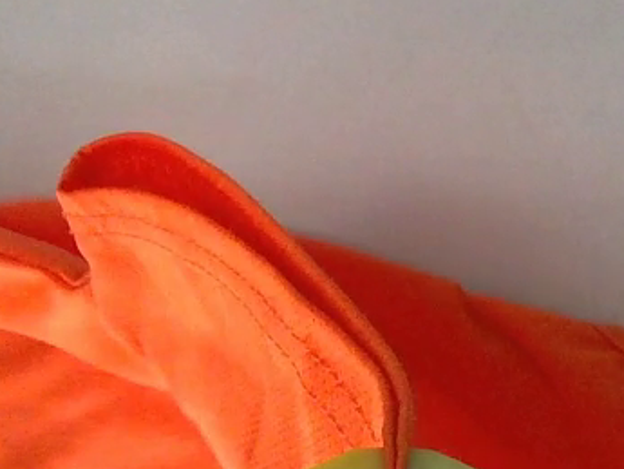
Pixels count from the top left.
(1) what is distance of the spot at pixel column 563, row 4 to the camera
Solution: I'd say 23.4 centimetres.
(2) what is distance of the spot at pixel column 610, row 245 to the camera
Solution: I'd say 23.0 centimetres.
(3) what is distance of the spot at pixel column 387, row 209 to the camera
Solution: I'd say 26.6 centimetres.
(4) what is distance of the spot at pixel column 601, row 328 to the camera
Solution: I'd say 22.7 centimetres.
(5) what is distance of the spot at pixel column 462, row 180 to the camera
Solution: I'd say 25.3 centimetres.
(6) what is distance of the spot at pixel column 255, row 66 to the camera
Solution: I'd say 29.0 centimetres.
